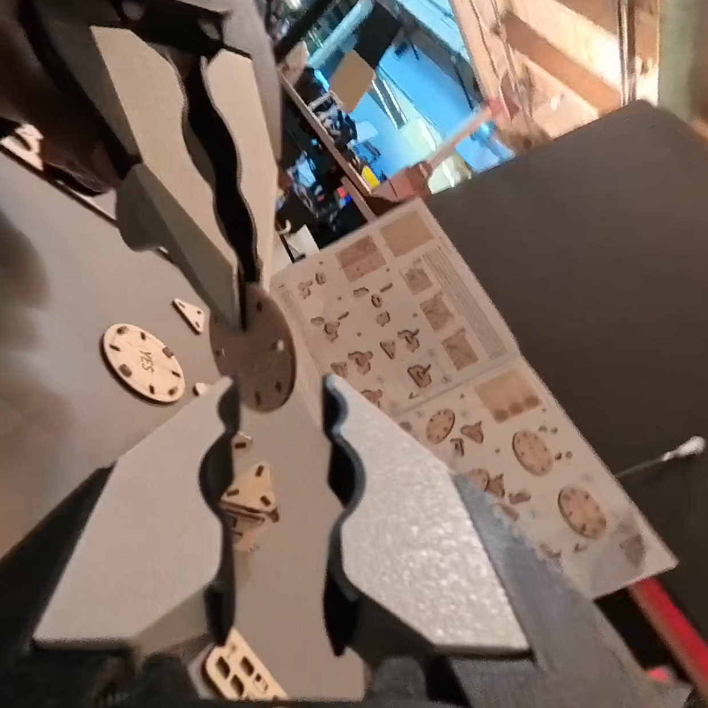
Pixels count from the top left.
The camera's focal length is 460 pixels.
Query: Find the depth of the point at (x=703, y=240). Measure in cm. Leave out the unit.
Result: 47.1
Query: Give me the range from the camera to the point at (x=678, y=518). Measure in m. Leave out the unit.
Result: 0.356
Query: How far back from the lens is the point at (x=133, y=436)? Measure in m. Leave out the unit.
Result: 0.204
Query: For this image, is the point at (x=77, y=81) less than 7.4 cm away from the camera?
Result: no
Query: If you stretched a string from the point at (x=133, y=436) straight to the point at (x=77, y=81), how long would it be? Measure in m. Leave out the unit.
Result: 0.138
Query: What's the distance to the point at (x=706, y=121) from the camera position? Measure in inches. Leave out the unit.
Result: 144.9
